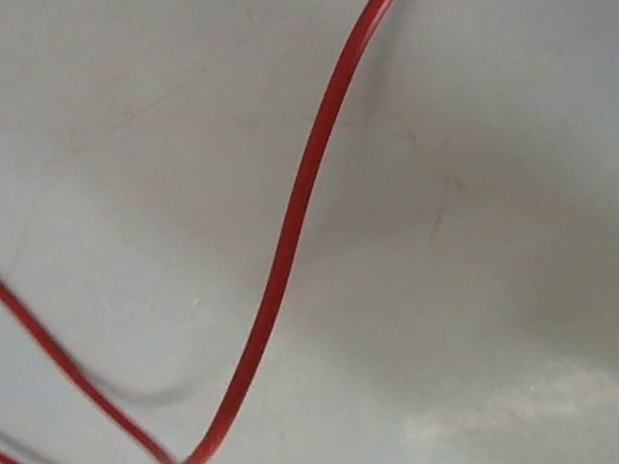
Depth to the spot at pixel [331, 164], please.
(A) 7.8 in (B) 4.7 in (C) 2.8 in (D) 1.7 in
(B) 4.7 in
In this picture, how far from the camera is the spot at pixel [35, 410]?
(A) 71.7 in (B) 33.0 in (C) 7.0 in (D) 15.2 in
(C) 7.0 in
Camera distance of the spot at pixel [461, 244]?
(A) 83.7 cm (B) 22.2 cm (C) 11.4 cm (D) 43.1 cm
(C) 11.4 cm
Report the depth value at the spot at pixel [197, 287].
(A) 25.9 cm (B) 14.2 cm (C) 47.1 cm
(B) 14.2 cm
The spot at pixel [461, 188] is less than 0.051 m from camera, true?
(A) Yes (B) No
(B) No
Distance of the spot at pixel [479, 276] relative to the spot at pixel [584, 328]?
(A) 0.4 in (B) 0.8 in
(B) 0.8 in
